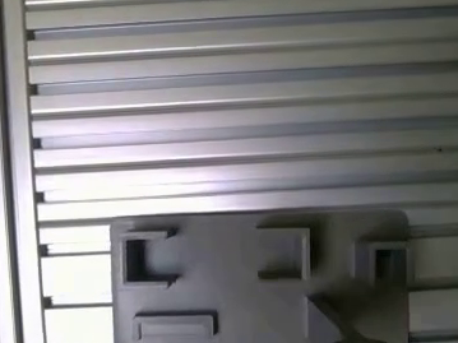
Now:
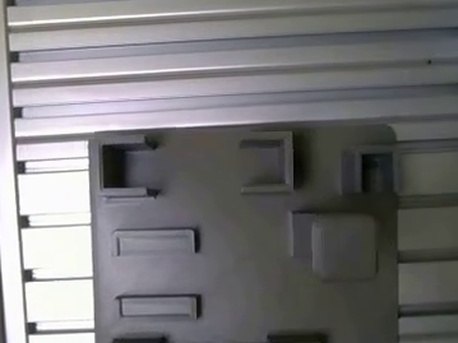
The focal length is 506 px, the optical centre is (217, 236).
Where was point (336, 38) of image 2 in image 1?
[349, 127]
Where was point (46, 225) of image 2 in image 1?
[68, 304]
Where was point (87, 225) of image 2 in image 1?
[108, 305]
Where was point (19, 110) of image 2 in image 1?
[42, 195]
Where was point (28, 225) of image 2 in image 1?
[51, 305]
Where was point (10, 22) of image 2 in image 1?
[33, 110]
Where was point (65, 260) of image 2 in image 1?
[87, 338]
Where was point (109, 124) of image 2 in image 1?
[128, 209]
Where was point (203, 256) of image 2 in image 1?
[221, 338]
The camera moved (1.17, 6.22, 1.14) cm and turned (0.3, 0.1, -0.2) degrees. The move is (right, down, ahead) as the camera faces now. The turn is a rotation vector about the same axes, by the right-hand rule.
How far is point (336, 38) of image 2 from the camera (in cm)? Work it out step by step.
Match in image 1: (349, 127)
Lens distortion: small
Corrected for the turn = (349, 127) rotated by (-0.3, -0.1, 0.2) degrees = (348, 130)
Parallax in y = 130 - 38 = 92 px
Pixels from centre = 130 - 236 = -106 px
Depth = (focal length × move down - pixels from centre × move ahead) / parallax = (506 × 6.22 - (-106) × 1.14) / 92 = (3147.32 - (-120.84)) / 92 = 3268.16 / 92 = 35.5 cm
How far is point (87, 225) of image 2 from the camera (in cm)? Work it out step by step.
Match in image 1: (108, 305)
Lens distortion: small
Corrected for the turn = (108, 305) rotated by (-0.3, -0.1, 0.2) degrees = (107, 307)
Parallax in y = 307 - 225 = 82 px
Pixels from centre = 307 - 236 = 71 px
Depth = (focal length × move down - pixels from centre × move ahead) / parallax = (506 × 6.22 - 71 × 1.14) / 82 = (3147.32 - 80.94) / 82 = 3066.38 / 82 = 37.4 cm
